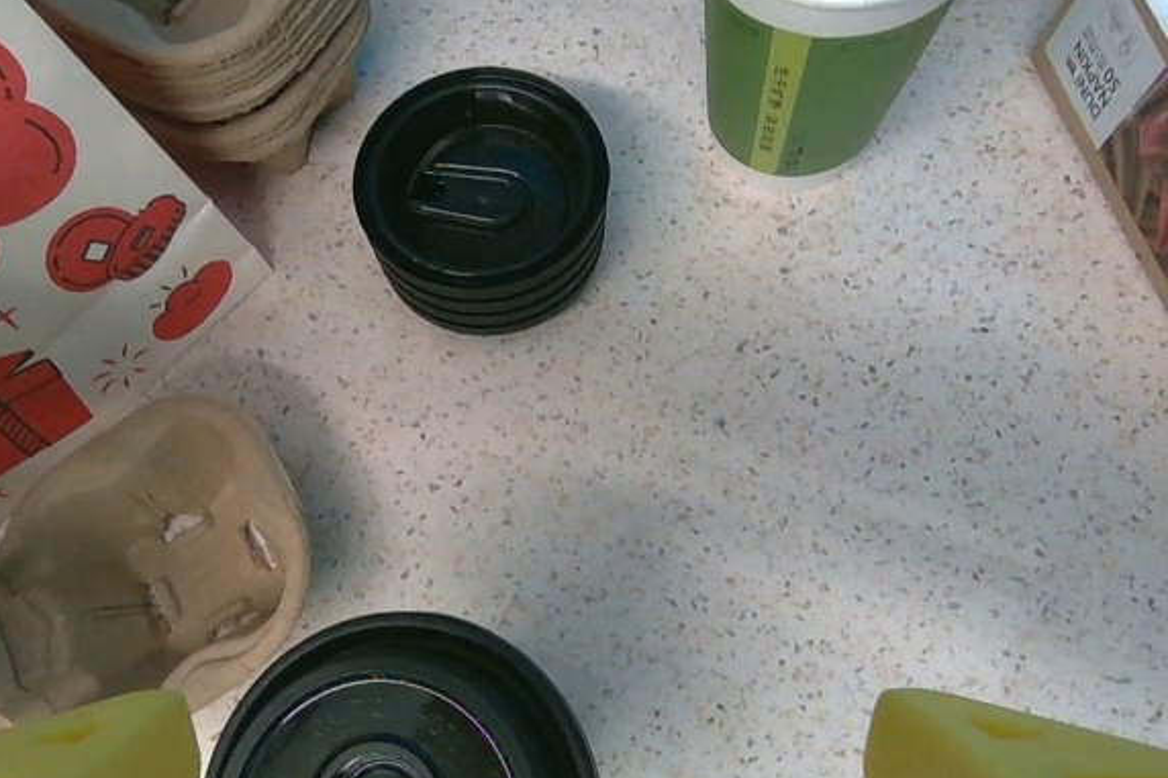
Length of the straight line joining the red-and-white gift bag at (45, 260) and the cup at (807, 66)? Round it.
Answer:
approximately 25 cm
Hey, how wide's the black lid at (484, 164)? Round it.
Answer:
approximately 9 cm
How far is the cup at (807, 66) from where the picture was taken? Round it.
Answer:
approximately 24 cm
